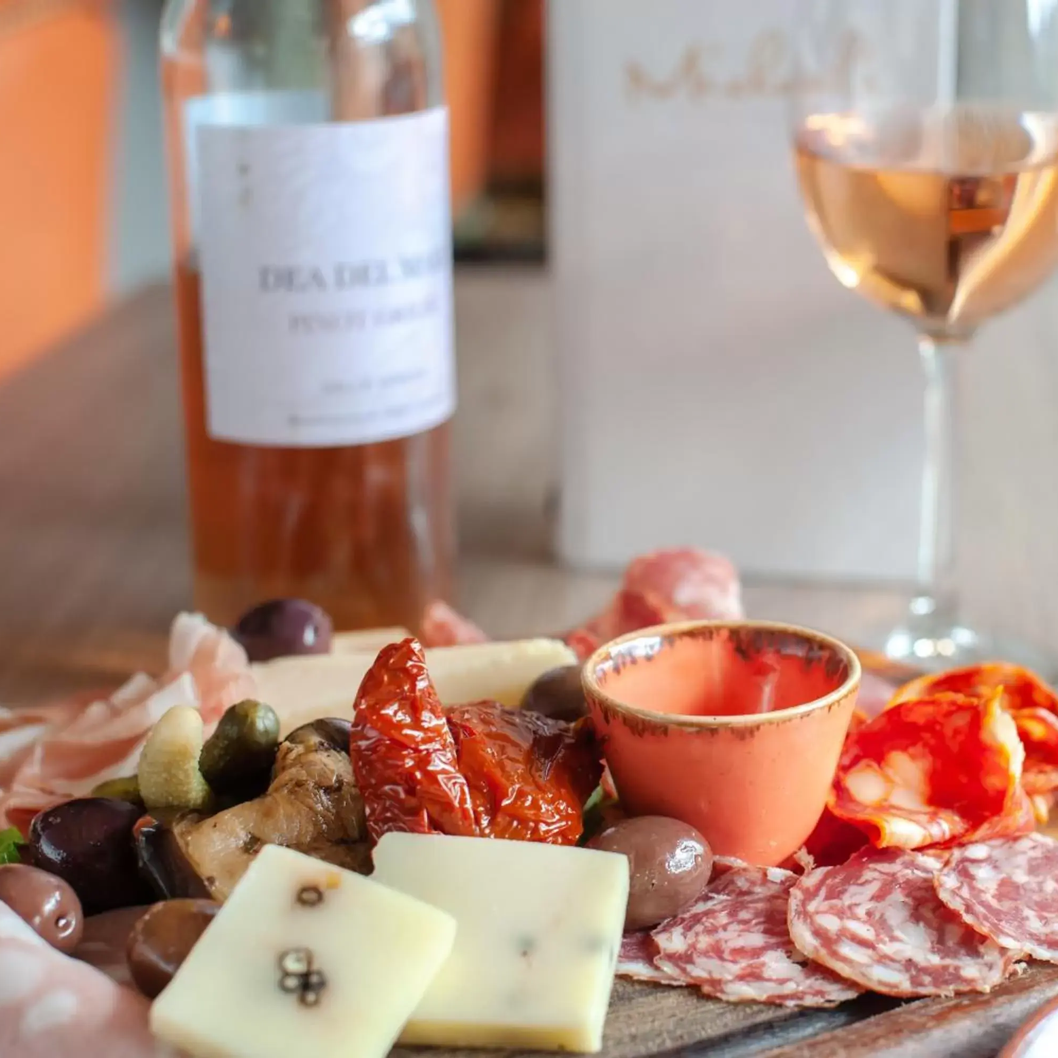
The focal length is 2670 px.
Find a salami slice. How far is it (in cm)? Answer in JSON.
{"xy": [1047, 899], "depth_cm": 59.6}
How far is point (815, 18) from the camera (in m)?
0.752
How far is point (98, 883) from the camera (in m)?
0.587
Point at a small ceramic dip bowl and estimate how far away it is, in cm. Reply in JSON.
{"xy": [725, 726], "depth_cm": 59.0}
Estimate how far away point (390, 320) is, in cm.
76.2
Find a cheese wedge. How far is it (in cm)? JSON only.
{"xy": [444, 666], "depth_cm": 66.5}
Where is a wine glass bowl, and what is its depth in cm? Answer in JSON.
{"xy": [948, 207], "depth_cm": 73.9}
